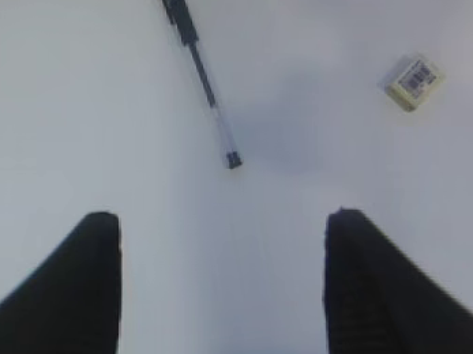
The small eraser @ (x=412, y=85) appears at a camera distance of 42.9 cm.
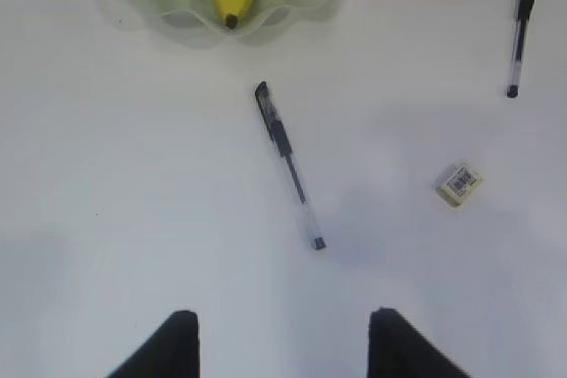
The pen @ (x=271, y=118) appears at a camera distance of 42.1 cm.
